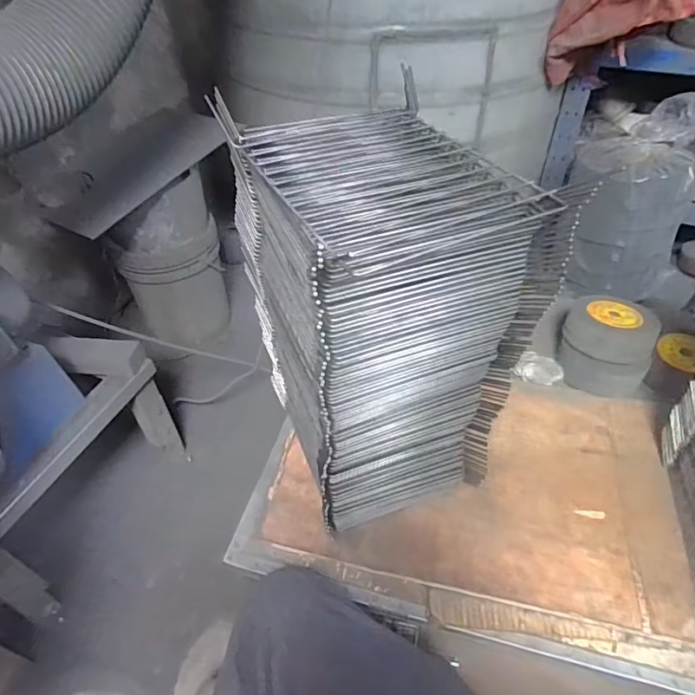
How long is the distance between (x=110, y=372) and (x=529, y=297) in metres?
0.914

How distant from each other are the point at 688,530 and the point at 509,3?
1.209 m

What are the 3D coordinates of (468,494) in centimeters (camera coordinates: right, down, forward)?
(17.2, 20.9, 70.4)

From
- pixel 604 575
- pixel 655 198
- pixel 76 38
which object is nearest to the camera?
pixel 604 575

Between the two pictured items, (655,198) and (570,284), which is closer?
(655,198)

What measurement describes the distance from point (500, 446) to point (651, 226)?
108.4 cm

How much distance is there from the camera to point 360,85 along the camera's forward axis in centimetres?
131.9

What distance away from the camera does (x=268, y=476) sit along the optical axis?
733 mm

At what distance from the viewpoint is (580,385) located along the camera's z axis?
2.772 ft

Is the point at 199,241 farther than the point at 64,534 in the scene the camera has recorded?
Yes

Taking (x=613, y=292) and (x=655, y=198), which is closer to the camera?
(x=655, y=198)

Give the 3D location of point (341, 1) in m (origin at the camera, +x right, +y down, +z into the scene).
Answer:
(-0.015, -0.824, 1.177)

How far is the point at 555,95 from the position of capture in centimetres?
154.3

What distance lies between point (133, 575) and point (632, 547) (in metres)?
0.991

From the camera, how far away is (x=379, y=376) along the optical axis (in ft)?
1.534

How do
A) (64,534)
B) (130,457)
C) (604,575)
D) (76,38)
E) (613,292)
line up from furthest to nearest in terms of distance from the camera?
(613,292), (130,457), (64,534), (76,38), (604,575)

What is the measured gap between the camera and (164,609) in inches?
42.39

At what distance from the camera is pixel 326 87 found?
4.379 feet

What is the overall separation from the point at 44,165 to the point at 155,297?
49.8 cm

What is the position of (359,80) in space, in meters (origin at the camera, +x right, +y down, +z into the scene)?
(0.031, -0.709, 1.311)

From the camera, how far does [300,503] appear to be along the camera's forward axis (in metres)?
0.697

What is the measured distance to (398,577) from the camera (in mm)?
634

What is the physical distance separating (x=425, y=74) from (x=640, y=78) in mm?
991
